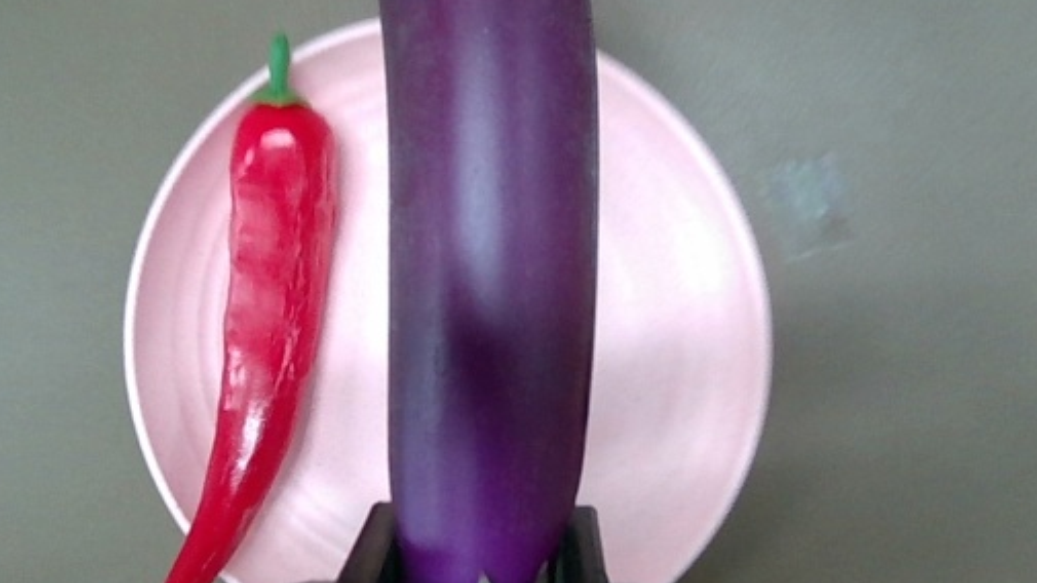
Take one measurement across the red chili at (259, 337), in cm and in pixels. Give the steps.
Real size ≈ 14.5 cm
Opposite edges: (221, 569), (300, 99)
Size in the image = √((300 - 221)² + (569 - 99)²) = 477 px
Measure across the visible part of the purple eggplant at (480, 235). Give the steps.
Real size ≈ 3.1 cm
Opposite edges: (391, 240), (596, 229)
Size in the image = √((596 - 391)² + (240 - 229)²) = 205 px
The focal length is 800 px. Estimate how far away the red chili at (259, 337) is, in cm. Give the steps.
Distance = focal length · real size / size in the image = 800 · 14.5 / 477 = 24.3 cm
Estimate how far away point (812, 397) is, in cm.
24.9
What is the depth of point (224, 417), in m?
0.247
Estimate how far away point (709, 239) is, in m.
0.236
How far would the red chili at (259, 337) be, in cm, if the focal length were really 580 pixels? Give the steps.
Distance = focal length · real size / size in the image = 580 · 14.5 / 477 = 17.6 cm
